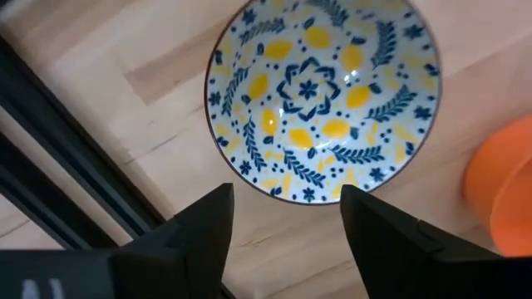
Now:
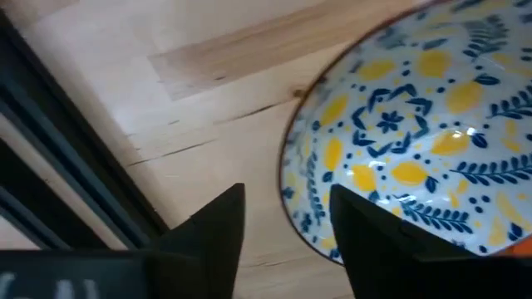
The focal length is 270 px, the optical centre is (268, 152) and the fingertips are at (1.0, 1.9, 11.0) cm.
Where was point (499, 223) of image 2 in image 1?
[399, 145]
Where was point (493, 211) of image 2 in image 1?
[394, 138]
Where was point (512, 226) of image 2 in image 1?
[407, 144]
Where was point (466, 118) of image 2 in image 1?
[361, 74]
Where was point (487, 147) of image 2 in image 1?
[381, 92]
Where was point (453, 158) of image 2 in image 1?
[364, 108]
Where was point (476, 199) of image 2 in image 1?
[384, 133]
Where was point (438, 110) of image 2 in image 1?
[340, 73]
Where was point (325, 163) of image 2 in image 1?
[263, 129]
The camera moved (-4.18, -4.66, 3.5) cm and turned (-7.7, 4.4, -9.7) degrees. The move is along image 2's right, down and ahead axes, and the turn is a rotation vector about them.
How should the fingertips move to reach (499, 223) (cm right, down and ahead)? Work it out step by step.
Match in image 1: (399, 145)
Lens distortion: small
Without the rotation = (399, 145) rotated by (7.7, -4.4, 9.7) degrees = (377, 129)
Shift in x = 377 - 499 = -122 px
Pixels from centre = 377 - 268 = 109 px
Depth = (focal length * move right - pixels from centre * move ahead) / shift = (270 * (-4.18) - 109 * 3.5) / (-122) = (-1128.6 - 381.5) / (-122) = -1510.1 / (-122) = 12.4 cm
Right of the camera: about 10.8 cm
Down from the camera: about 3.3 cm
From the fingertips = (right, down, depth) - fingertips = (10.8, 3.3, 12.4) - (1.0, 1.9, 11.0) = (9.8, 1.4, 1.4) cm
If I closed now, would that point be between the fingertips? no
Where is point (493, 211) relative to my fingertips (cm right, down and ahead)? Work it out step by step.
Match in image 1: (394, 138)
Lens distortion: small
Without the rotation = (394, 138) rotated by (7.7, -4.4, 9.7) degrees = (374, 122)
Shift in x = 374 - 493 = -119 px
Pixels from centre = 374 - 268 = 106 px
Depth = (focal length * move right - pixels from centre * move ahead) / shift = (270 * (-4.18) - 106 * 3.5) / (-119) = (-1128.6 - 371) / (-119) = -1499.6 / (-119) = 12.6 cm
Right of the camera: about 10.7 cm
Down from the camera: about 2.8 cm
From the fingertips = (right, down, depth) - fingertips = (10.7, 2.8, 12.6) - (1.0, 1.9, 11.0) = (9.7, 0.9, 1.6) cm
If I closed now, would that point be between the fingertips? no
